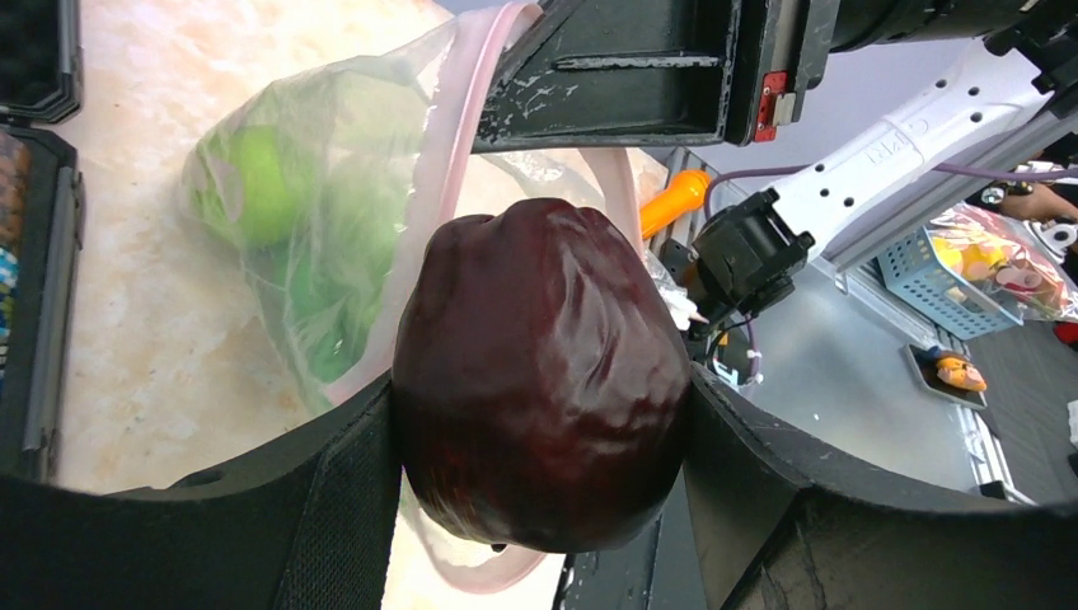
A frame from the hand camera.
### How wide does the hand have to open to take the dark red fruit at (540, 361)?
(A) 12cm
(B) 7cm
B

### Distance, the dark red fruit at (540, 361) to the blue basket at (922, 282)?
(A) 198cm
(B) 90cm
B

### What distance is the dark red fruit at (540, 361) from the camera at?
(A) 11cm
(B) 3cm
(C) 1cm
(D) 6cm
A

